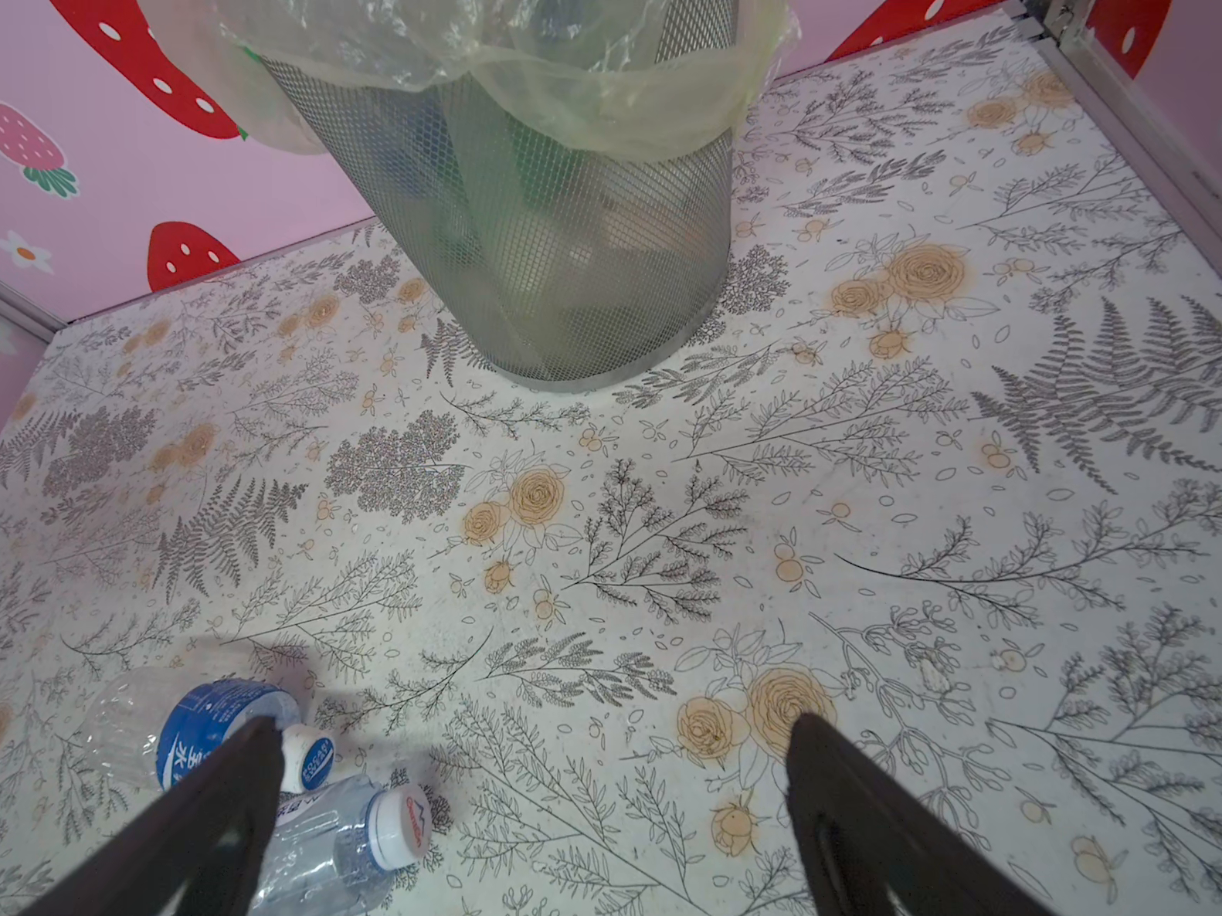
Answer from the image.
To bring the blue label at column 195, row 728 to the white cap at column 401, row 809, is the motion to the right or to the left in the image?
right
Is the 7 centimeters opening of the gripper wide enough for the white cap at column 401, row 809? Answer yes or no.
yes
